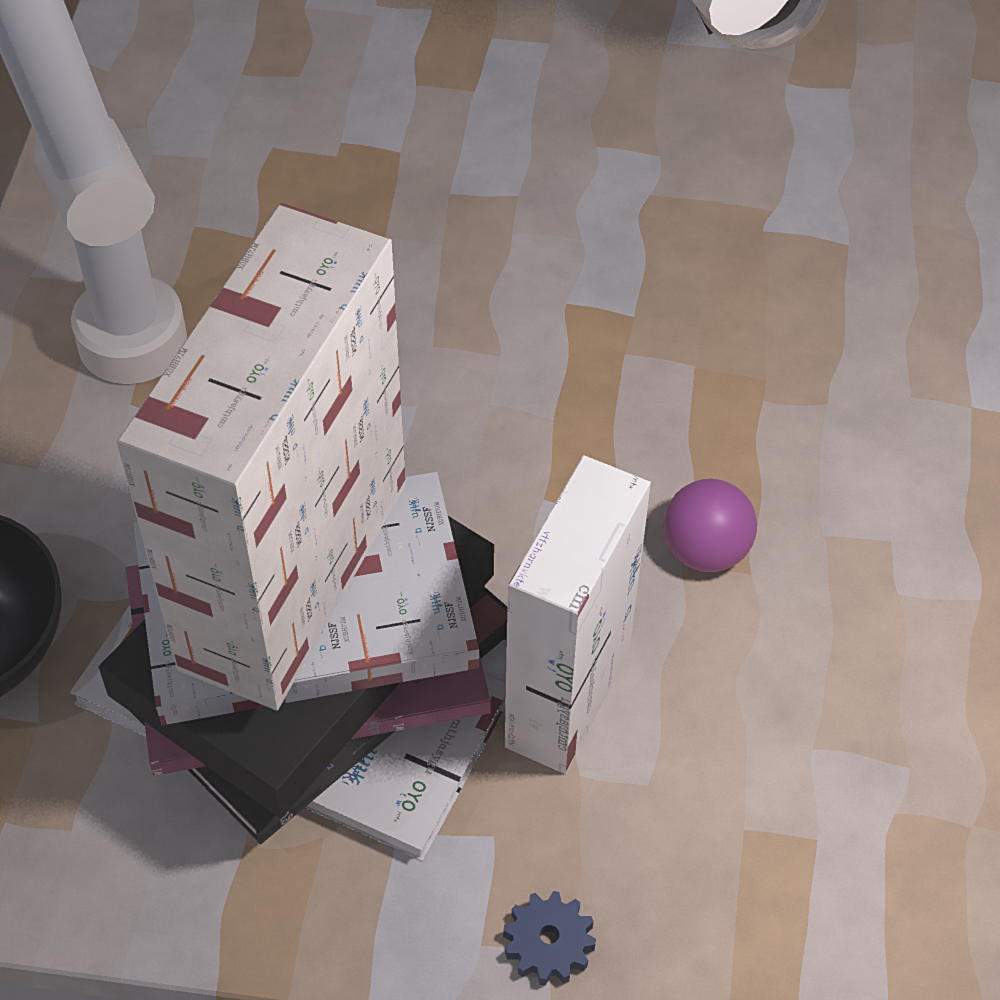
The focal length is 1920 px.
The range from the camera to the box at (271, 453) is 87 cm.
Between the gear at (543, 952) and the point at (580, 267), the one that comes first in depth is the gear at (543, 952).
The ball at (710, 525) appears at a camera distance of 114 cm.
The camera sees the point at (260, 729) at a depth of 103 cm.
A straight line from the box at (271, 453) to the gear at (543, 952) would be 34 cm long.
